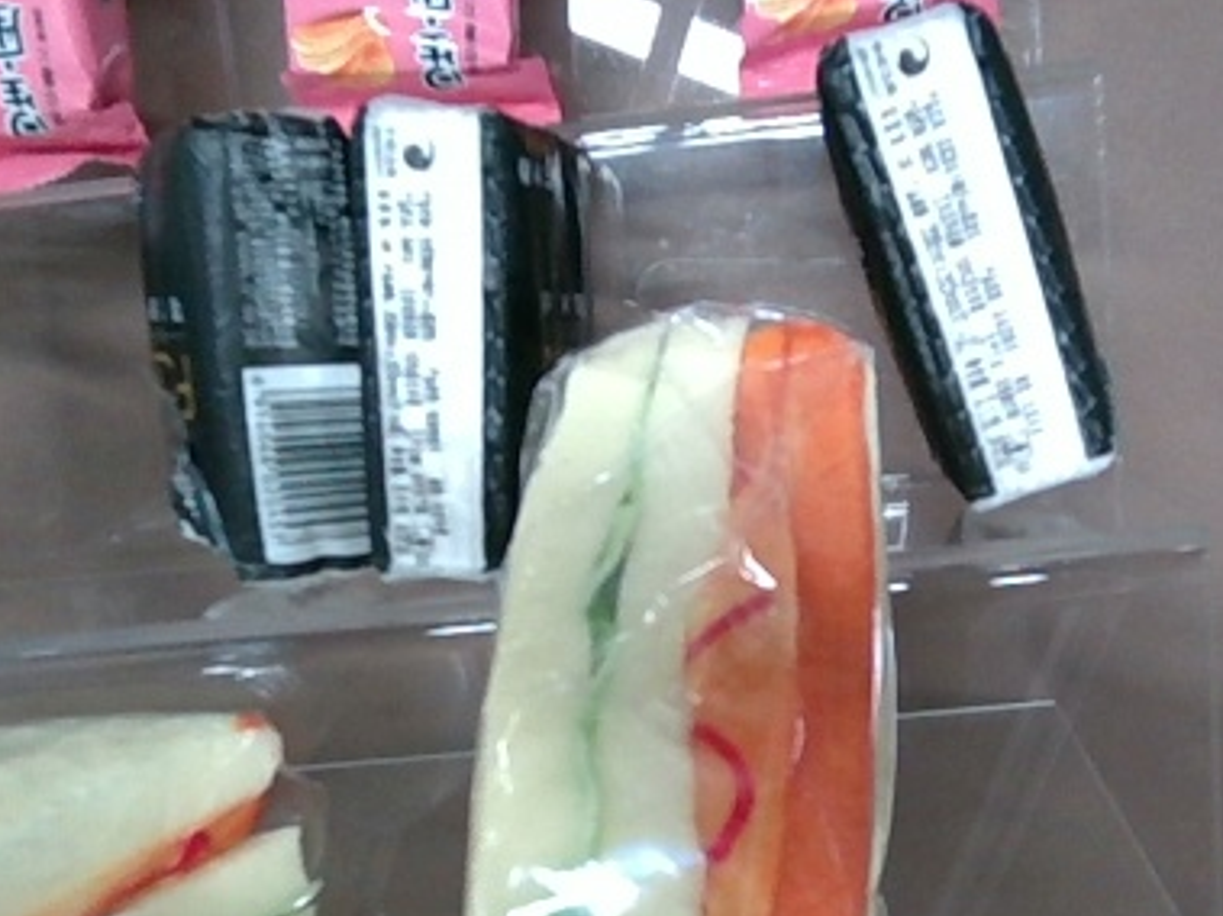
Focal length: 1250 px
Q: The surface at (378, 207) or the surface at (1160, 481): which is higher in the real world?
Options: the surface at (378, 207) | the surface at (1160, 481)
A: the surface at (378, 207)
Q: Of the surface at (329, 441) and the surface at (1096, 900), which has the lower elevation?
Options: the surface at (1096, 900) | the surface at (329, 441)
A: the surface at (1096, 900)
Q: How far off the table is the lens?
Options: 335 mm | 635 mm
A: 335 mm
